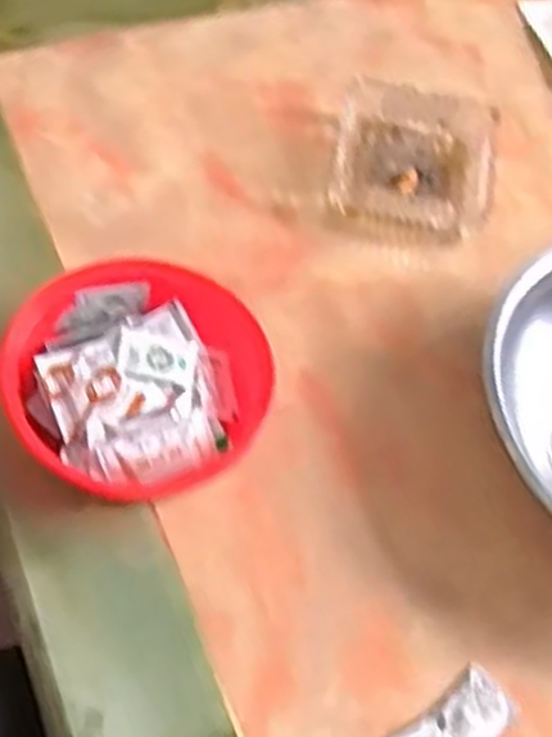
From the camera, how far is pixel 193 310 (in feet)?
2.177

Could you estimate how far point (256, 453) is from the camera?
66.1 centimetres

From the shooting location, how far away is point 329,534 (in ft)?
2.091

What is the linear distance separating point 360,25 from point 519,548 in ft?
1.613

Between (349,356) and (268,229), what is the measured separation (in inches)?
4.70

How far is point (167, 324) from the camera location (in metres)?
0.649

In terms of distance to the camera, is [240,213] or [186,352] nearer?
[186,352]

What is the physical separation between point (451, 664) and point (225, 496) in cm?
16.8

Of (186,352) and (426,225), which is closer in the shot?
(186,352)

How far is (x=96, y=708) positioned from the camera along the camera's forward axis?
0.552 metres

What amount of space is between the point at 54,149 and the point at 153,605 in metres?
0.379

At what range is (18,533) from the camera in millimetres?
600

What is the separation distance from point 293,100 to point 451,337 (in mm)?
250

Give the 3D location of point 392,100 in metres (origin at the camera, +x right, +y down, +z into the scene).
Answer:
(0.091, -0.218, 0.824)

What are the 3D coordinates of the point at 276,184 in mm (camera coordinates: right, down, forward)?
(-2, -145, 785)

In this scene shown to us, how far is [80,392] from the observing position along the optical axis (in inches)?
23.94

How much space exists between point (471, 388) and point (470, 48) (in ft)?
1.164

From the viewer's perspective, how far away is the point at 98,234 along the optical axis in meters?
0.727

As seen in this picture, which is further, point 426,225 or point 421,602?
point 426,225

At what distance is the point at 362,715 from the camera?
57.5 centimetres

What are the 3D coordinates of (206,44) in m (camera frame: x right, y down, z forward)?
(-0.062, -0.280, 0.852)
